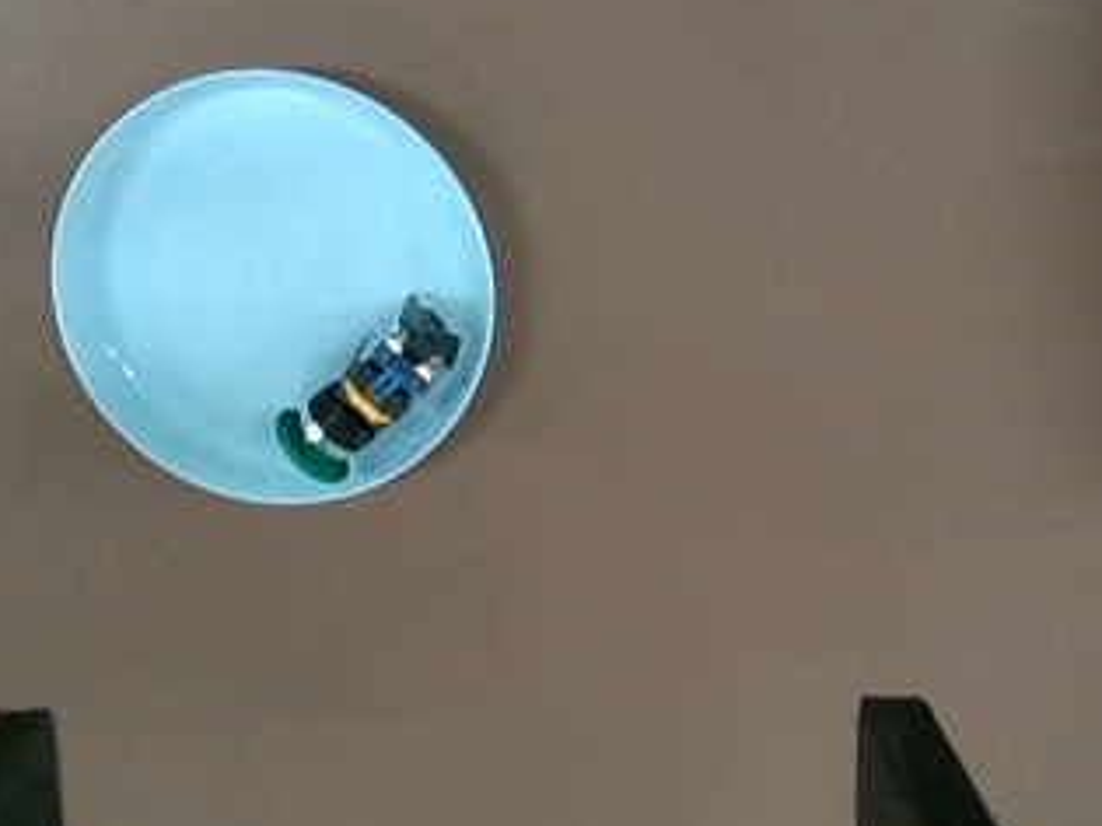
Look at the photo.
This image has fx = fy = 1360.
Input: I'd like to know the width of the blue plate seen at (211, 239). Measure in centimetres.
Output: 18.7 centimetres
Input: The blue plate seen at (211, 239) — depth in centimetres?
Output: 56.8 centimetres
